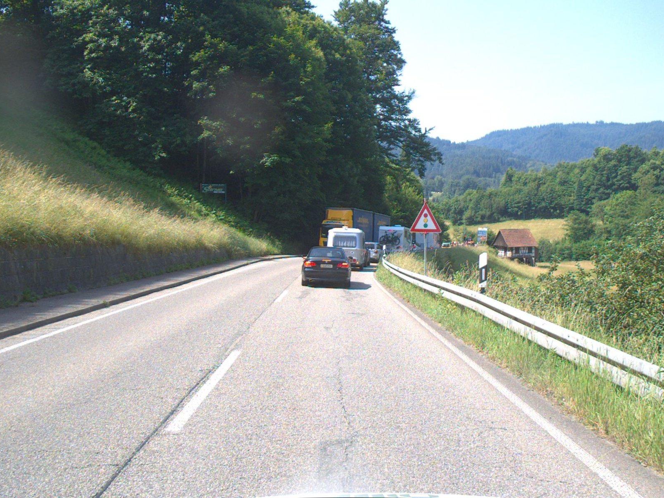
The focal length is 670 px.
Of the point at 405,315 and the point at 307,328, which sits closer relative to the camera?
the point at 307,328

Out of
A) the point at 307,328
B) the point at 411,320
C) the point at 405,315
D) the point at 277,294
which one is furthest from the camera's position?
the point at 277,294

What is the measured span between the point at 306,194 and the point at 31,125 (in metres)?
21.1

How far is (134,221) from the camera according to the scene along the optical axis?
23219mm

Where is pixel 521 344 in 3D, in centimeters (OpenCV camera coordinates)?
(230, 110, 806)

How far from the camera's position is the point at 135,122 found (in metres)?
52.3

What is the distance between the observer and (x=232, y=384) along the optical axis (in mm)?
7230

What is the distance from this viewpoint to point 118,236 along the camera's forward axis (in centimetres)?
2189

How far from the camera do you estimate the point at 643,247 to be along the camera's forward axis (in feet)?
40.2

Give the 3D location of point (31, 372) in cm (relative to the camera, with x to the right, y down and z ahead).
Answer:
(-351, 138, 793)

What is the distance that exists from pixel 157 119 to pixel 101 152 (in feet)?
29.8

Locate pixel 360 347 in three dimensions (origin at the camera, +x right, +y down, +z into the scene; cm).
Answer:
(43, 140, 1000)

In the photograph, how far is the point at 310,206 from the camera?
197 feet

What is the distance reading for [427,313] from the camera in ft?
49.0

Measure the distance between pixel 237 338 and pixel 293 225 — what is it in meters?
46.9

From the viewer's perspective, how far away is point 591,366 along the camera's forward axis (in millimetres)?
6031

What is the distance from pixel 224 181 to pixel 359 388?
177 ft

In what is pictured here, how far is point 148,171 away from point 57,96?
1417 cm

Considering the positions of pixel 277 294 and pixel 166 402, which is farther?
pixel 277 294

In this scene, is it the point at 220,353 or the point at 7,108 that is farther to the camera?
the point at 7,108

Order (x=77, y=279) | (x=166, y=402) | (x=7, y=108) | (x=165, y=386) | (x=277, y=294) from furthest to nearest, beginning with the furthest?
(x=7, y=108), (x=277, y=294), (x=77, y=279), (x=165, y=386), (x=166, y=402)

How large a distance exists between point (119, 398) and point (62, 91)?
5096 cm

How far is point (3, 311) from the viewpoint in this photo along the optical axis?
13.3m
